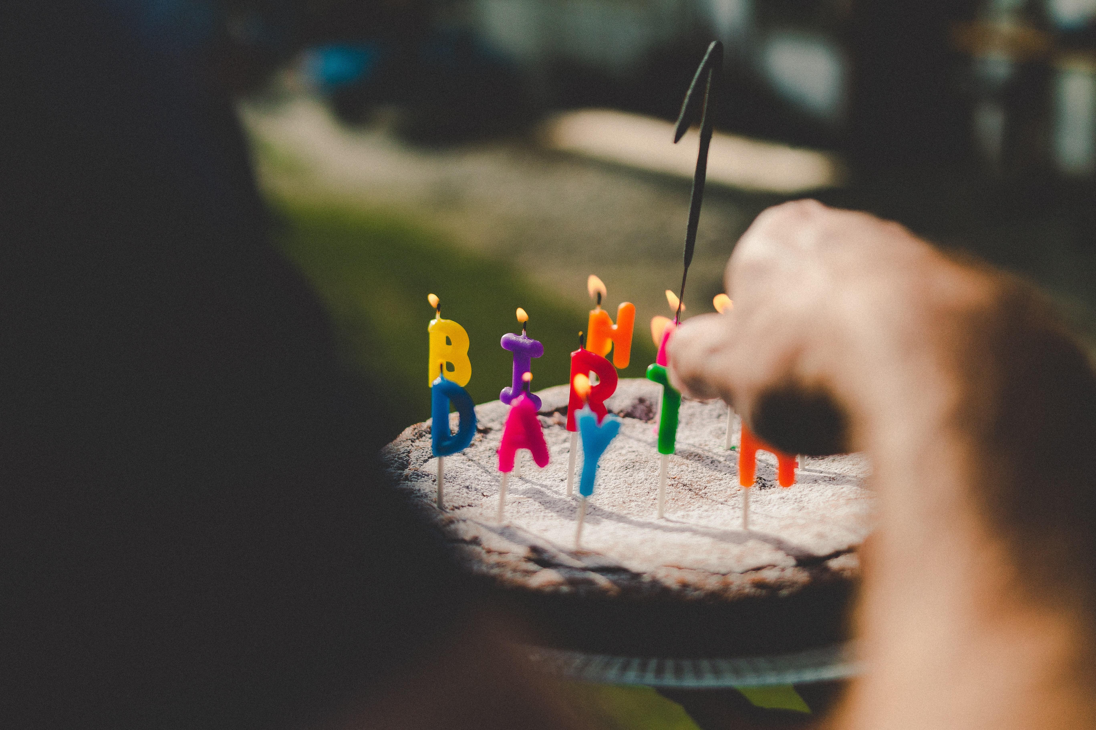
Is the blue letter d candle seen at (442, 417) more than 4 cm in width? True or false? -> False.
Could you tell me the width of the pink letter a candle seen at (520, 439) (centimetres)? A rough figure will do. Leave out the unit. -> 2
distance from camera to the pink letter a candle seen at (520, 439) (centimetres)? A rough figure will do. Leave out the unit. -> 57
